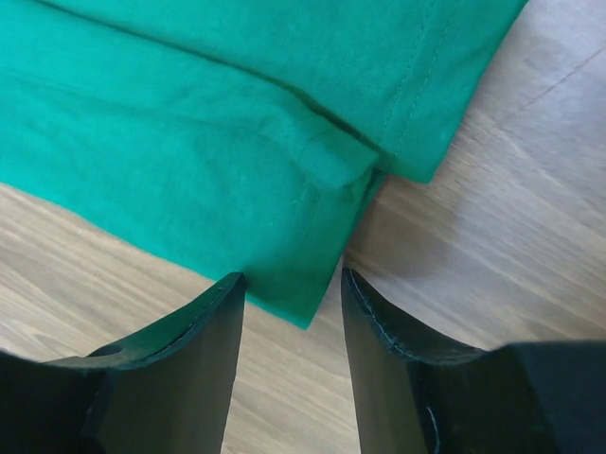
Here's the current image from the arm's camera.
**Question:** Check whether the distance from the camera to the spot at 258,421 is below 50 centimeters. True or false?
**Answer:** True

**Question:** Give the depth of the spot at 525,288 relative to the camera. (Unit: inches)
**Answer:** About 5.4 inches

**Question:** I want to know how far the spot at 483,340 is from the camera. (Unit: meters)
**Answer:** About 0.153 meters

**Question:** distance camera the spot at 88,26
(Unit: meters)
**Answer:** About 0.123 meters

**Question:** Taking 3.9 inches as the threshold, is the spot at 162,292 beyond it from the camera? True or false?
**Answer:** True

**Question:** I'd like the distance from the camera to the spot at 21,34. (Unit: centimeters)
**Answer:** About 12.9 centimeters

